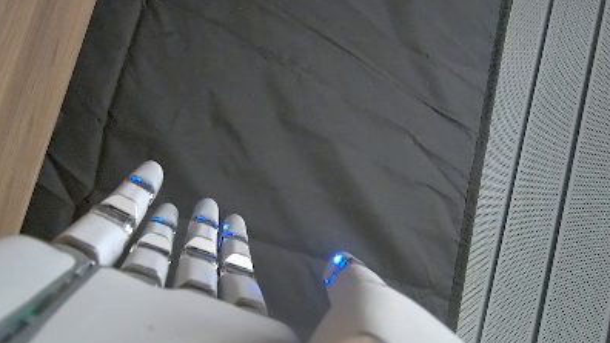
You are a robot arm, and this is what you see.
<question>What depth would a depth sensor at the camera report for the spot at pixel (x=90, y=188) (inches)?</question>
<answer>17.7 in</answer>
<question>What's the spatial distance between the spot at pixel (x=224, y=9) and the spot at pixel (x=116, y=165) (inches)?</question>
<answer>11.8 in</answer>
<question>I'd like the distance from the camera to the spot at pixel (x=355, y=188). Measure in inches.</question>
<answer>26.1 in</answer>
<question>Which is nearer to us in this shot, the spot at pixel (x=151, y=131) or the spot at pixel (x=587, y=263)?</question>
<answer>the spot at pixel (x=151, y=131)</answer>
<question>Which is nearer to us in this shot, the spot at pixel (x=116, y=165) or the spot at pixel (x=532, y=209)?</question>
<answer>the spot at pixel (x=116, y=165)</answer>
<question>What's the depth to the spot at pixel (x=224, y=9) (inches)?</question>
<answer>23.1 in</answer>
